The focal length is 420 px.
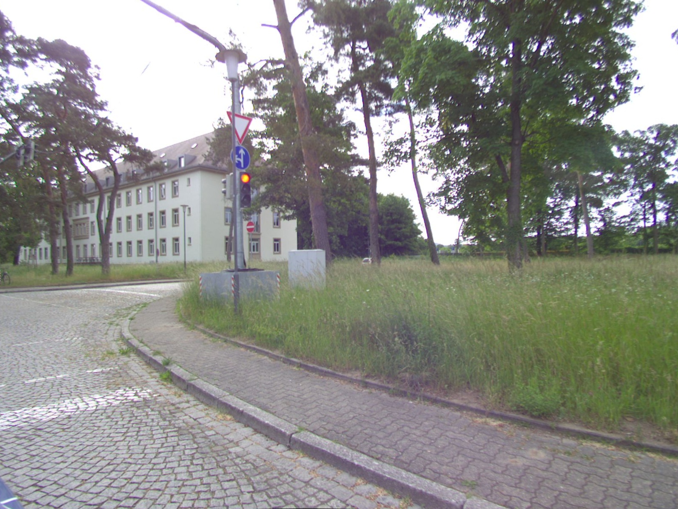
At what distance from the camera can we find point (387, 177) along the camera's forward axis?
18874 millimetres

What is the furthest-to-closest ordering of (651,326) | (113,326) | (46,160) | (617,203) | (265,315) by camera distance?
(617,203) > (46,160) > (113,326) > (265,315) > (651,326)

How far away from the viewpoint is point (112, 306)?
14.8m

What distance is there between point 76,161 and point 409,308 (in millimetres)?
27003

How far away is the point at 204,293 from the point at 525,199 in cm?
1586

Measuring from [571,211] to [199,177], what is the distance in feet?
224

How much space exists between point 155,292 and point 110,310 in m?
7.06

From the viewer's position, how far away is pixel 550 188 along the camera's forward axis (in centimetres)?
1874

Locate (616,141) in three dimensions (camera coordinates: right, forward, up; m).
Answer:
(10.74, 17.26, 4.26)

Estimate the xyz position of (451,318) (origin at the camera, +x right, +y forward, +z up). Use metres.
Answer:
(1.47, 5.72, -0.82)

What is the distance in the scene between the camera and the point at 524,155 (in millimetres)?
20096

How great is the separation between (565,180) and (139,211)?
5147 cm

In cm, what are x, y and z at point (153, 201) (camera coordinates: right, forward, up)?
(-2449, 5410, 683)

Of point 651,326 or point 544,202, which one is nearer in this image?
point 651,326

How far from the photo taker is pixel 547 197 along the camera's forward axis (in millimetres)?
18703

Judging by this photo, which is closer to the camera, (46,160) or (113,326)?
(113,326)

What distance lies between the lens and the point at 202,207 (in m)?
48.3

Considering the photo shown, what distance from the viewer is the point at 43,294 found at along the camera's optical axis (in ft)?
64.1

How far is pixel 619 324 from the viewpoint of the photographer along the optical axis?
4.49 metres

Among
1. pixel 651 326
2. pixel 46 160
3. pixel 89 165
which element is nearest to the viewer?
pixel 651 326

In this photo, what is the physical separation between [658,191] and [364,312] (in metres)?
99.0

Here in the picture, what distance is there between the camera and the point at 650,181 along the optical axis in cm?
8294

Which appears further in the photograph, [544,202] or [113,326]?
[544,202]
